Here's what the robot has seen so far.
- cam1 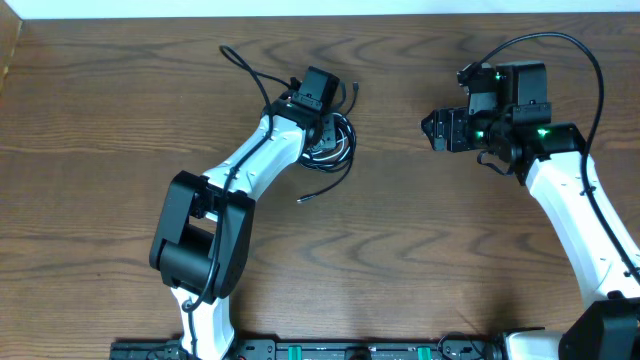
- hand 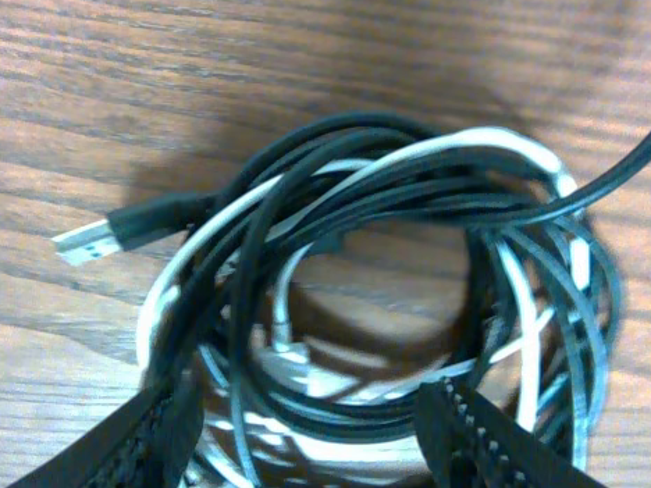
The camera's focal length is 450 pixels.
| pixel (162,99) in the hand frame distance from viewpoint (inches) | 5.2 |
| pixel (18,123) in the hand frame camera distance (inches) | 5.1 |
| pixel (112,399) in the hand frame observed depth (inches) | 5.4 |
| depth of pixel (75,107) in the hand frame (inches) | 5.1 |
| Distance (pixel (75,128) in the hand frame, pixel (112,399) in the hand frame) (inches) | 3.3 |
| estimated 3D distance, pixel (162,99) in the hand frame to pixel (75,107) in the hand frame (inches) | 1.0 |
